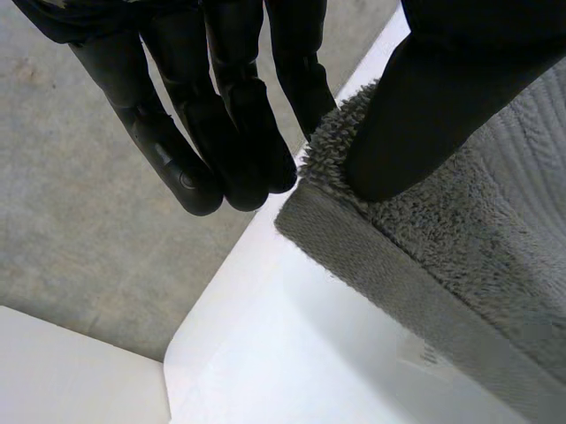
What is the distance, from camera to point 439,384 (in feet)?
0.804

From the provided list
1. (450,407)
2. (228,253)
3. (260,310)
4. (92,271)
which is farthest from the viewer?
(228,253)

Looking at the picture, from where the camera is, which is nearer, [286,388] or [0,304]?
[286,388]

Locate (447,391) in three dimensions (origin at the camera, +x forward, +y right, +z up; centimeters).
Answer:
(23.8, 11.3, -12.2)

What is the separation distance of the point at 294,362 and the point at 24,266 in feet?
1.485

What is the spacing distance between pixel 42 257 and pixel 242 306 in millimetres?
326

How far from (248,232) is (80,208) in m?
0.279

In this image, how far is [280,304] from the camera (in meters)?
0.446

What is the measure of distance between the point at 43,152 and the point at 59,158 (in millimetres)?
21

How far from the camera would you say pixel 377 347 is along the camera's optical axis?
300mm

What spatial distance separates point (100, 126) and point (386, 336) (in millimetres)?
500

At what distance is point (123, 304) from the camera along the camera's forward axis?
609 mm

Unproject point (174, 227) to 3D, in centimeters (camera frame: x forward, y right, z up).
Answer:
(61.4, -19.3, -2.2)

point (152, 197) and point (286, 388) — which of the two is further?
point (152, 197)

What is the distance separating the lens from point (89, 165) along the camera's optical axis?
538 mm

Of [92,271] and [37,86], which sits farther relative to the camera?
[92,271]

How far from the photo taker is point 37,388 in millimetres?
425

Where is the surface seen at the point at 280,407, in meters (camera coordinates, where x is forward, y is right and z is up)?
(0.349, -0.003, -0.195)

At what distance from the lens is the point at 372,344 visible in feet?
1.002

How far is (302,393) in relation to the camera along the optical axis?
0.336m

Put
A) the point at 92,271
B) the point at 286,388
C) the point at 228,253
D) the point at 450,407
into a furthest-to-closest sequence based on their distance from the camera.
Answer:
the point at 228,253 → the point at 92,271 → the point at 286,388 → the point at 450,407

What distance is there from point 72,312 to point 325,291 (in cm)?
44.8

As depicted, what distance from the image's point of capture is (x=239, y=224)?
2.168 feet
